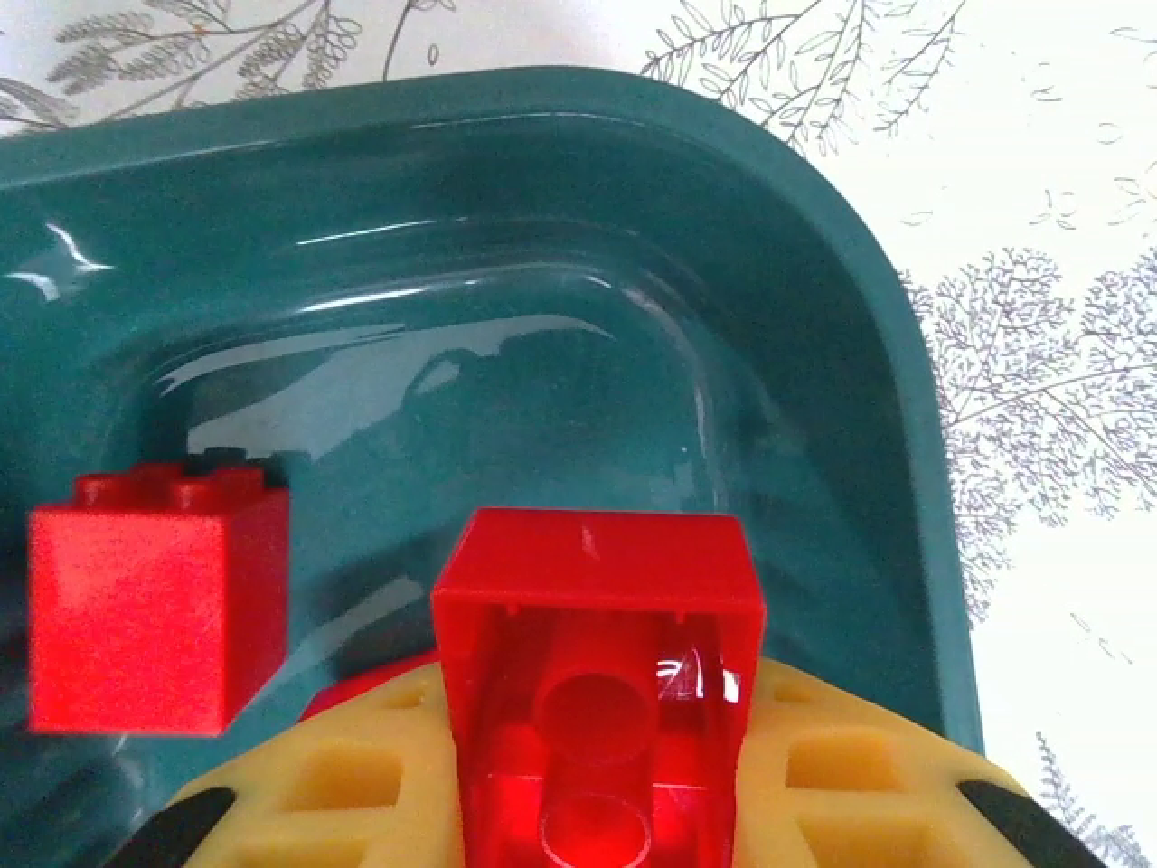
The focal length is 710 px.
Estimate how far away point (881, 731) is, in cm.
6.9
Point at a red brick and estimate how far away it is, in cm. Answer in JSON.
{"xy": [597, 615], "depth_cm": 6.6}
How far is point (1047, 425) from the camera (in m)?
0.164
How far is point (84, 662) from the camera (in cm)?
11.7
